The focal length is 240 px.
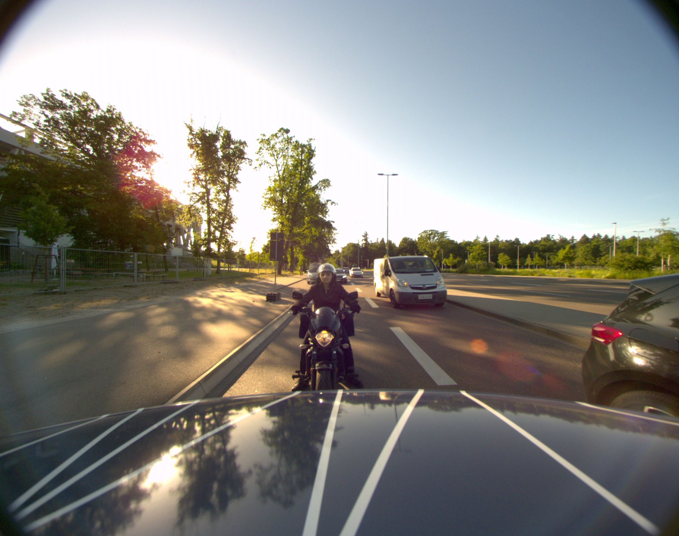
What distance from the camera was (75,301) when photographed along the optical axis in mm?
9331

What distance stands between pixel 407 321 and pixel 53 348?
25.9 ft

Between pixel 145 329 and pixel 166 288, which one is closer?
pixel 145 329

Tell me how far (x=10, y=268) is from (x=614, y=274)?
169 feet

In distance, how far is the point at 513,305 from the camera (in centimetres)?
840

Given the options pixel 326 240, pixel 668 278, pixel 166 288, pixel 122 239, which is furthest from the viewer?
pixel 326 240

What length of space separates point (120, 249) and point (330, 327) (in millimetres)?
32713

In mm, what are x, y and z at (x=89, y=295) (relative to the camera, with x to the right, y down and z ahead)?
(-11357, 1272, 10911)

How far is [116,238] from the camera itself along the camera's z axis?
2467 centimetres

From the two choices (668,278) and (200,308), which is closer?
(200,308)

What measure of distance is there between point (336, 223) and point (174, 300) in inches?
1539

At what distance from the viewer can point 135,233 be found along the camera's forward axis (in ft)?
88.3

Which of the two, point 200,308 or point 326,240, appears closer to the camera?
point 200,308

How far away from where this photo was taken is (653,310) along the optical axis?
1.62m

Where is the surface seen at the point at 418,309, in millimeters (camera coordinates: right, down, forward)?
(3020, 1574, 9064)

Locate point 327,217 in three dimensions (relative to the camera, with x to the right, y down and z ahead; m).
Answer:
(-2.34, -10.01, 47.43)

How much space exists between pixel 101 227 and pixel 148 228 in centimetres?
609

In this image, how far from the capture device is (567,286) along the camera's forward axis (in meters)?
17.0

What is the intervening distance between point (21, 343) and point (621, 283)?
98.4 ft

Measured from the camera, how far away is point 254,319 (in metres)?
7.14

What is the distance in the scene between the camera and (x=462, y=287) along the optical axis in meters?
17.0

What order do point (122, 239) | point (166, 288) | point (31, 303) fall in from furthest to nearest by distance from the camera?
point (122, 239) > point (166, 288) > point (31, 303)

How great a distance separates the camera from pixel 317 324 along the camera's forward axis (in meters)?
3.21
